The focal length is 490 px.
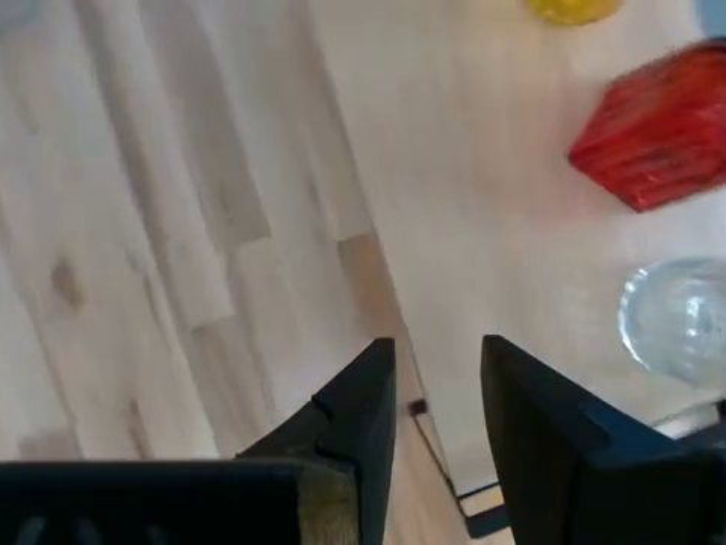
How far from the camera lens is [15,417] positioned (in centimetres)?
37.1

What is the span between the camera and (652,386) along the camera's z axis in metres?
0.247

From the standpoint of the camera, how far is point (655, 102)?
191 mm

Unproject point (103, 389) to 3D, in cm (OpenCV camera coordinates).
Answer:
(-19.2, 8.7, 37.4)

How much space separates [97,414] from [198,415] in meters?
0.073

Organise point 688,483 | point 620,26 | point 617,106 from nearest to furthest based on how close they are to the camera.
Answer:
point 688,483 → point 617,106 → point 620,26

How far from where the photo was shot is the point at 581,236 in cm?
24.4

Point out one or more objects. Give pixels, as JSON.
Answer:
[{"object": "clear vase", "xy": [701, 327]}]

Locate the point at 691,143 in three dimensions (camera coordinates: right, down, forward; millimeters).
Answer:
(127, -50, 180)

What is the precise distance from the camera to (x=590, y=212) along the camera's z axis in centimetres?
24.4

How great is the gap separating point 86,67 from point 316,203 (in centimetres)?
19.3

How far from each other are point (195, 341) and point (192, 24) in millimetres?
237

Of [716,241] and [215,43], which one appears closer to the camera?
[716,241]

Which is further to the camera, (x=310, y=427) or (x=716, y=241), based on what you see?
(x=716, y=241)

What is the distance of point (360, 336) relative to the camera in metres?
0.386

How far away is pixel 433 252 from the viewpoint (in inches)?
9.47

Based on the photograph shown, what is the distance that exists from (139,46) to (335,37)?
0.690ft

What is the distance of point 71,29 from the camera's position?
0.368 metres
